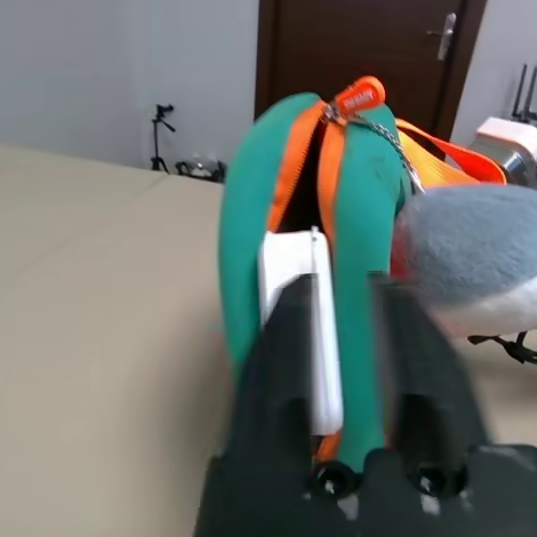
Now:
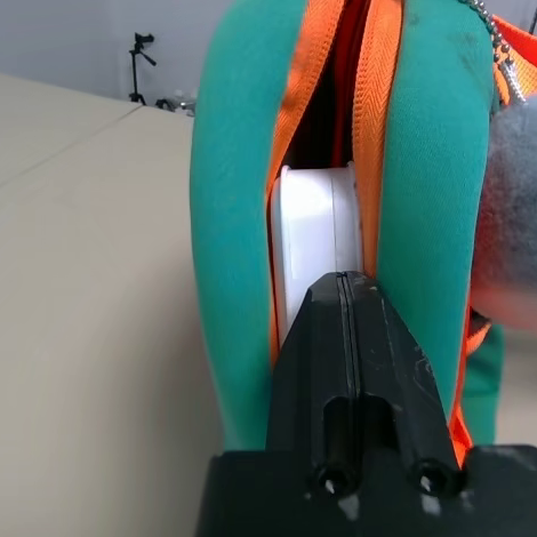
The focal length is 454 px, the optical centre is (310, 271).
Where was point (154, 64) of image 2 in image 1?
[174, 130]
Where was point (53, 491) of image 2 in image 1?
[112, 480]
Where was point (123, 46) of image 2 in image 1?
[146, 116]
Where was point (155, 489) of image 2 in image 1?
[189, 480]
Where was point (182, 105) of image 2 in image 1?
[199, 166]
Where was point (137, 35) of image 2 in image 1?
[159, 107]
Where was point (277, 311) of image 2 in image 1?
hidden
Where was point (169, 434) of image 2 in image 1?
[199, 440]
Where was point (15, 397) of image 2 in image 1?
[79, 412]
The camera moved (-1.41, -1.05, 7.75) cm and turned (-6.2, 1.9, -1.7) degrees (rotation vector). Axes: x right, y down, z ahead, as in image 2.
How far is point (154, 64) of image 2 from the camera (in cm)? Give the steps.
Match in image 1: (174, 130)
Lens distortion: small
Without the rotation = (174, 130) rotated by (6.2, -1.9, 1.7) degrees = (157, 68)
Shift in y = 68 - 64 = 4 px, too small to triangulate
Depth by eye ≈ 232.3 cm
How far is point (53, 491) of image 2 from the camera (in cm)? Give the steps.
Match in image 1: (112, 480)
Lens distortion: small
Without the rotation = (112, 480) rotated by (6.2, -1.9, 1.7) degrees = (97, 420)
Shift in y = 420 - 491 = -71 px
Pixels from centre = 420 - 271 = 149 px
Depth = (focal length · move down - pixels from centre · move ahead) / shift = (454 · (-1.05) - 149 · 7.75) / (-71) = (-476.7 - 1154.75) / (-71) = -1631.45 / (-71) = 23.0 cm
